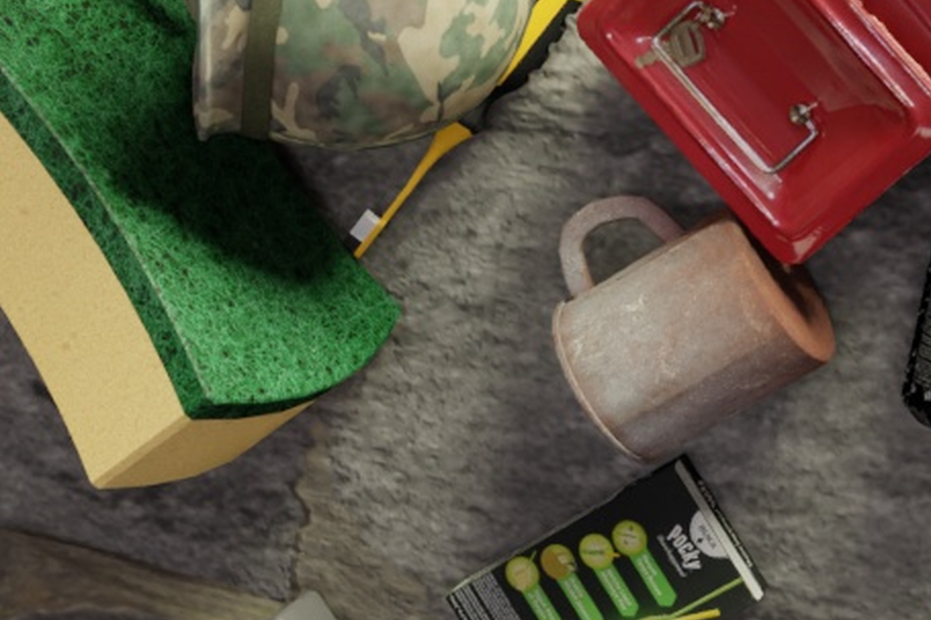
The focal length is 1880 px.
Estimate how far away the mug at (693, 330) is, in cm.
88.6
